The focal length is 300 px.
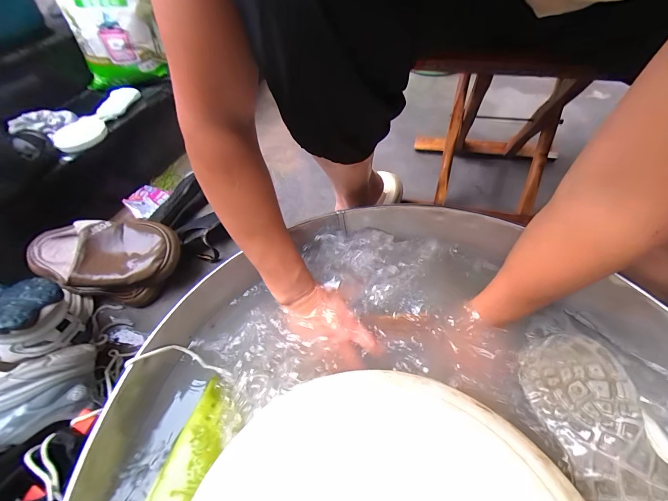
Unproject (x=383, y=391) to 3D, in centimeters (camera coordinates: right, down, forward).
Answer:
(5.2, 15.1, 32.2)

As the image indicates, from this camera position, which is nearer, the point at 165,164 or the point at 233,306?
the point at 233,306

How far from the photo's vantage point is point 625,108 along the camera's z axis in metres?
0.20

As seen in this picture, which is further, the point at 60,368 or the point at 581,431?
the point at 60,368

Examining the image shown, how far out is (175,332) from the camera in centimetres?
38.4

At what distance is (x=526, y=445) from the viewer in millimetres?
257

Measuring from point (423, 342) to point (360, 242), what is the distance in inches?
6.18

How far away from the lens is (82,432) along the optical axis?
374 millimetres

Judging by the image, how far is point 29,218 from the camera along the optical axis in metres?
0.66

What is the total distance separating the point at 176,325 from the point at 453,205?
0.62 meters

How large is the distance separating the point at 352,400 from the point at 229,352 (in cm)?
16.8

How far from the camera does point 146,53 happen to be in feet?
2.58

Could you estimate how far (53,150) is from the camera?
675 mm

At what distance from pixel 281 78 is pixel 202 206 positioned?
0.59m

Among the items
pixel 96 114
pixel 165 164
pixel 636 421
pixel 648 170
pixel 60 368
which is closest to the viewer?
pixel 648 170

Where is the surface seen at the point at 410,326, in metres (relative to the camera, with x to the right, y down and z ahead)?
(0.097, 0.097, 0.385)

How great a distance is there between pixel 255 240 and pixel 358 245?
155 mm

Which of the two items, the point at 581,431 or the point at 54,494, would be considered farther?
the point at 54,494

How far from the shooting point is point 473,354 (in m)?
0.36

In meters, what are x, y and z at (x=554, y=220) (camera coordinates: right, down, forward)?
(0.189, -0.025, 0.259)

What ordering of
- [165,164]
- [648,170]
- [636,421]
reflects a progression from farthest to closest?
[165,164]
[636,421]
[648,170]

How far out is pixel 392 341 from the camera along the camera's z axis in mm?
375

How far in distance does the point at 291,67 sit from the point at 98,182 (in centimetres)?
73.5
